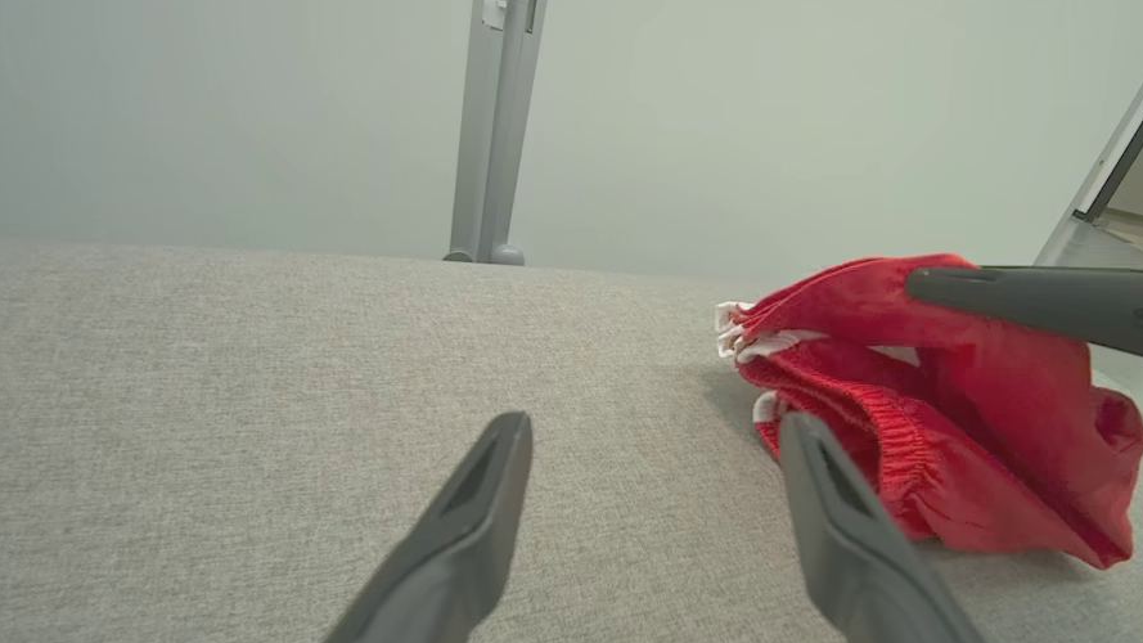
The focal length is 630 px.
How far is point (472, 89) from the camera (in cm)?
62.6
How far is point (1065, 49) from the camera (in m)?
0.874
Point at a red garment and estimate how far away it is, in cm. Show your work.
Position in the image: (993, 446)
Opposite edges: (770, 297), (1126, 513)
Span in the image = √((1126 - 770)² + (513 - 297)²) = 416 px
Physical span ≈ 16.4 cm
Distance = focal length × physical span / span in the image = 630 × 16.4 / 416 = 24.8 cm
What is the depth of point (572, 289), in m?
0.404
